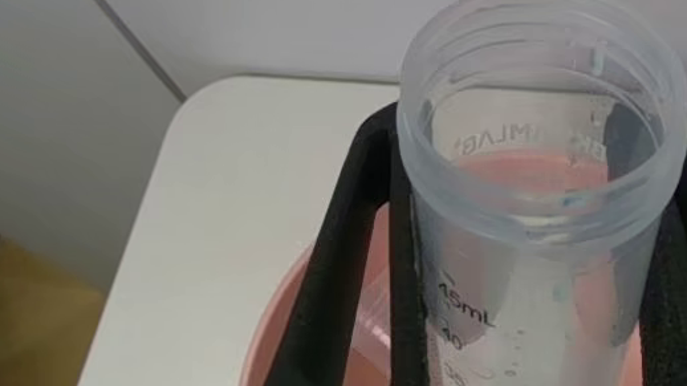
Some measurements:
The surface at [231, 307]: how much farther than the surface at [681, 40]? (in inches) Digits only.
2.4

Depth of the surface at [555, 242] from the viewer? (in inches) Digits only.
3.7

How far is the surface at [379, 80] from where the picture was taken? (in inches) Digits only.
14.3

